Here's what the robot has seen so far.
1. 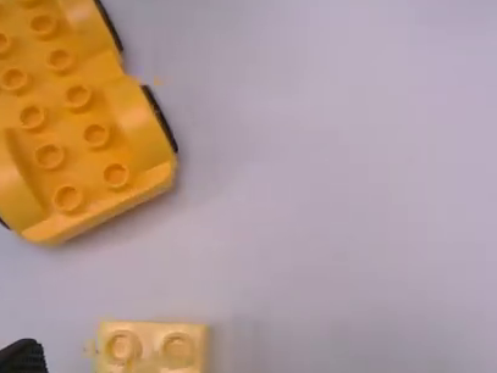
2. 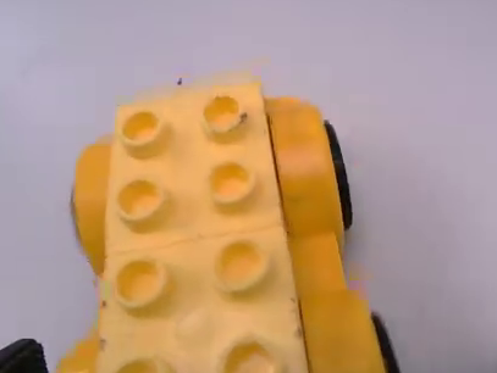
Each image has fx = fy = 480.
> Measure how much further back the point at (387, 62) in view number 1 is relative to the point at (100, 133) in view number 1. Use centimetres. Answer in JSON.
{"answer_cm": 3.6}
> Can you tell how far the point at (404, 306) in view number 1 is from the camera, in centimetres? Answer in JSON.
{"answer_cm": 16.4}
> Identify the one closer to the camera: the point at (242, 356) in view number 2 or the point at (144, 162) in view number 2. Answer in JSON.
{"answer": "point at (242, 356) in view number 2"}
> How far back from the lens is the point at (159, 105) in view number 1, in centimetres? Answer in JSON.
{"answer_cm": 16.9}
